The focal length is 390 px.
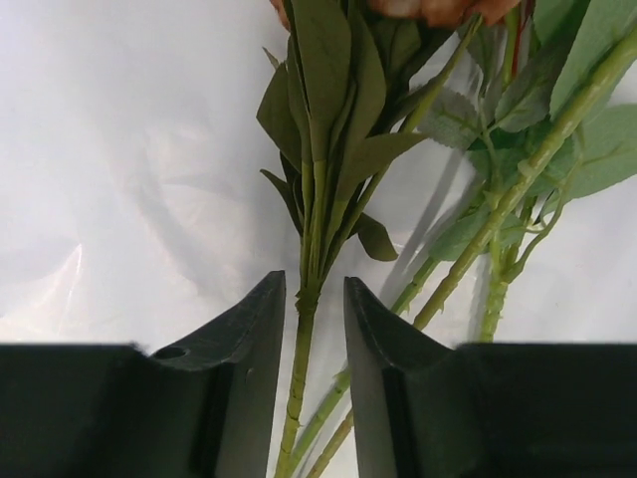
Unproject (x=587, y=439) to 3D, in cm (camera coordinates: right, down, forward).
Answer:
(2.1, 1.6, 3.0)

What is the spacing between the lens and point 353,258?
6.11 inches

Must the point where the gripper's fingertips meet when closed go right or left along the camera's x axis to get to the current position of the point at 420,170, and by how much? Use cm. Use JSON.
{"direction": "right", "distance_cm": 4.0}

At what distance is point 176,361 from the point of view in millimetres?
68

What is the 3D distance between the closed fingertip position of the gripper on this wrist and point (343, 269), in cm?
1.5

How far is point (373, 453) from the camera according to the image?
0.243ft

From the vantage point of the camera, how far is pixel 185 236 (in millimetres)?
154

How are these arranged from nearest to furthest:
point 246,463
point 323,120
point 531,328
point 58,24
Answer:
point 246,463, point 323,120, point 58,24, point 531,328

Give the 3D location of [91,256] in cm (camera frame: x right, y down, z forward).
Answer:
(-9.3, 0.7, 15.7)

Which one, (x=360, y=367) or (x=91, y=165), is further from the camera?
(x=91, y=165)

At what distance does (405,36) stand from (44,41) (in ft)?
0.412

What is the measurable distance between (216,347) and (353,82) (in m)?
0.076

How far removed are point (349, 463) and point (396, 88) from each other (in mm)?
165

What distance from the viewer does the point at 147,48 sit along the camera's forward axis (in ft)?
0.448

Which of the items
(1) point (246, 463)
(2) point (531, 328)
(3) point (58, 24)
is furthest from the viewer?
(2) point (531, 328)

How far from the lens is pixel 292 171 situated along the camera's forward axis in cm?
12.3

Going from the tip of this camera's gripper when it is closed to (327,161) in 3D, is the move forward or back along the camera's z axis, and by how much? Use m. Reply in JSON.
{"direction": "back", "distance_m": 0.039}

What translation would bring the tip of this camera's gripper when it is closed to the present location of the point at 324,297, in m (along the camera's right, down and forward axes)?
(0.005, 0.006, 0.011)

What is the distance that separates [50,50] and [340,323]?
0.488ft

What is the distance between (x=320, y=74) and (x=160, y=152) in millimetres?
75

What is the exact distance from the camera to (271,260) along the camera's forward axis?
6.14 inches

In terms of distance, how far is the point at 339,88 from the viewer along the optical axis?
0.342ft

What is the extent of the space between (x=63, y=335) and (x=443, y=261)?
162mm

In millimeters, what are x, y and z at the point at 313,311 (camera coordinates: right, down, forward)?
(-2, 25, 134)

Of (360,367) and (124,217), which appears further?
(124,217)

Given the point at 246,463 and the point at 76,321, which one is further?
the point at 76,321

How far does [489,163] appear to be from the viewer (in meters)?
0.132
